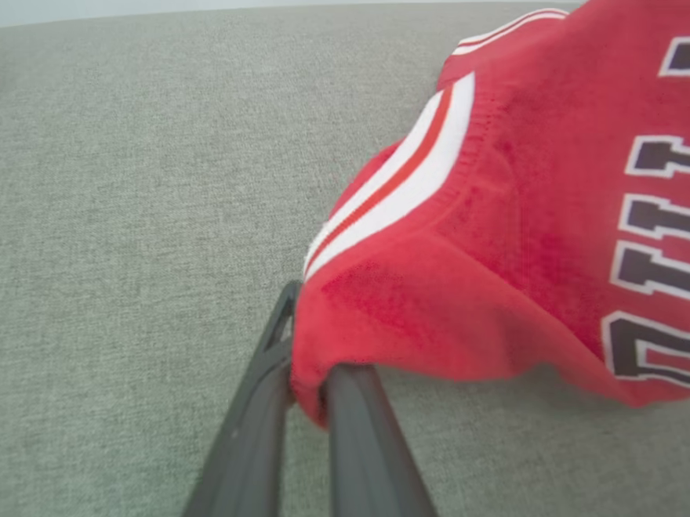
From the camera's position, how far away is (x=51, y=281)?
0.430 ft

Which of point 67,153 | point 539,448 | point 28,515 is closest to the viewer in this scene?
point 28,515

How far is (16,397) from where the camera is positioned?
10.7 centimetres

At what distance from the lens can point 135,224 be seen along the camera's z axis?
0.15m

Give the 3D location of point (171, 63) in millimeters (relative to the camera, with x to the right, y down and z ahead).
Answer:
(-112, -128, 240)

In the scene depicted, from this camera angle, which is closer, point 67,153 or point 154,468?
point 154,468

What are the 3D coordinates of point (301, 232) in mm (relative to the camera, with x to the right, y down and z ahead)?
(-18, -11, 156)

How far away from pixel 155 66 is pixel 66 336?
0.19 m

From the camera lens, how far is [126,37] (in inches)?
10.80

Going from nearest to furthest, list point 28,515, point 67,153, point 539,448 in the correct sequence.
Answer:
point 28,515, point 539,448, point 67,153

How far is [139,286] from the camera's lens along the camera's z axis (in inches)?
5.29

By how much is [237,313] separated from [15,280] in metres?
0.09

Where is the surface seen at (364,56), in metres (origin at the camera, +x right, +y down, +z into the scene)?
(0.013, -0.135, 0.261)

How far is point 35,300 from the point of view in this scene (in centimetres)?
12.6

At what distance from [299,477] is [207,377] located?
4.2cm

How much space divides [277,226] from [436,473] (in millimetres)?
106

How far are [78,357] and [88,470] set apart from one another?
0.04m

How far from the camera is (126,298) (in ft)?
0.43

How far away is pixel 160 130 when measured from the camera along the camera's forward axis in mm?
189

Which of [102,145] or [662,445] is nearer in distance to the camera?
[662,445]

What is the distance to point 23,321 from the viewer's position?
0.12 metres

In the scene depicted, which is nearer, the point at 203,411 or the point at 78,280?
the point at 203,411

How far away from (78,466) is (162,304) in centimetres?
5.7
